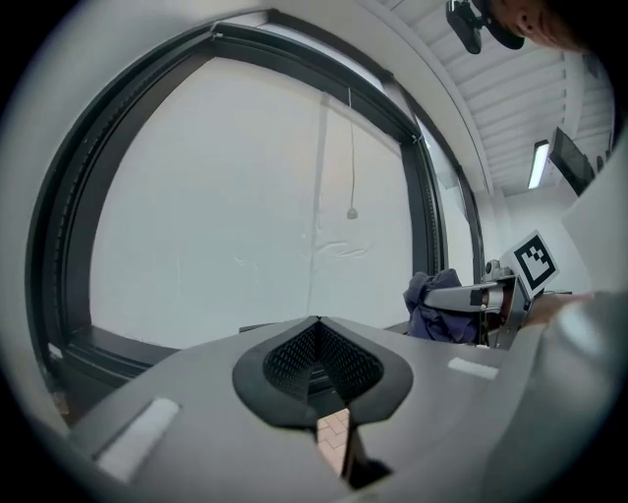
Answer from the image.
### The spot at pixel (x=236, y=133) and the spot at pixel (x=204, y=351): which one is nearer to the camera?
A. the spot at pixel (x=236, y=133) B. the spot at pixel (x=204, y=351)
B

### Length of the straight line joining the spot at pixel (x=236, y=133) and the spot at pixel (x=230, y=277)?
A. 393 mm B. 196 mm C. 277 mm
C

### Depth of the spot at pixel (x=222, y=348) from the viewer?
A. 22 mm B. 14 mm C. 36 mm D. 59 mm
D

### What's the distance from my viewpoint to the spot at pixel (x=241, y=135)?
A. 410 mm B. 231 mm C. 130 mm
B

### From this vantage point, how far off is the spot at pixel (x=230, y=277)?
A. 213 mm B. 139 mm
A

